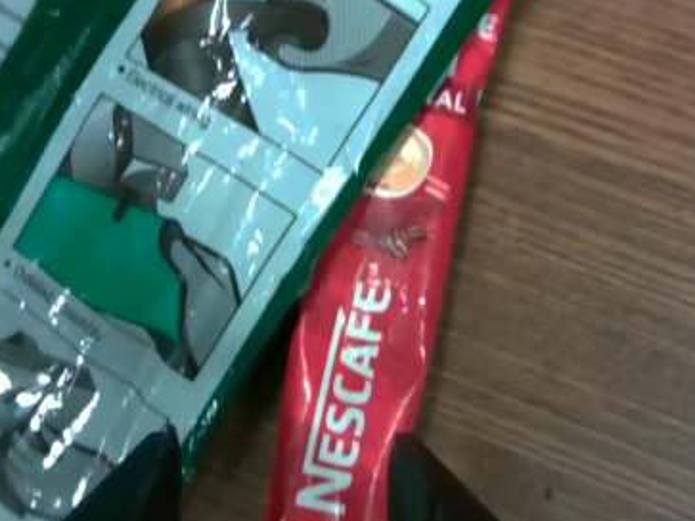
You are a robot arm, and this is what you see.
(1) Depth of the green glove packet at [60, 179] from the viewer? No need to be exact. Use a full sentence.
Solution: Along the camera's viewing axis, the green glove packet at [60, 179] is 125 mm out.
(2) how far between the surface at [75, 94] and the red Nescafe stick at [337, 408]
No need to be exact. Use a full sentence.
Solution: The distance of the surface at [75, 94] from the red Nescafe stick at [337, 408] is about 85 mm.
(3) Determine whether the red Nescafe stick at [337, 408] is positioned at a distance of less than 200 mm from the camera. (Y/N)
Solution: Y
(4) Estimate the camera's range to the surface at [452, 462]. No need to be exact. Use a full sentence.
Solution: From where the picture was taken, the surface at [452, 462] is about 139 mm away.
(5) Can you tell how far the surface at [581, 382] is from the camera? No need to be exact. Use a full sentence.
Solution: Judging by eye, the surface at [581, 382] is 138 mm from the camera.
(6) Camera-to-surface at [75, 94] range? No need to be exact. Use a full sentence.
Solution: The camera is separated from the surface at [75, 94] by 125 mm.
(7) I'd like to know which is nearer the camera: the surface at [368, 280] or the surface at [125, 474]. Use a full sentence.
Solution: Of the surface at [368, 280] and the surface at [125, 474], the camera is closer to the surface at [125, 474].
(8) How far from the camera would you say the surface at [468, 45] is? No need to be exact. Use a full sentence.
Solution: From the lens, the surface at [468, 45] is about 128 mm away.
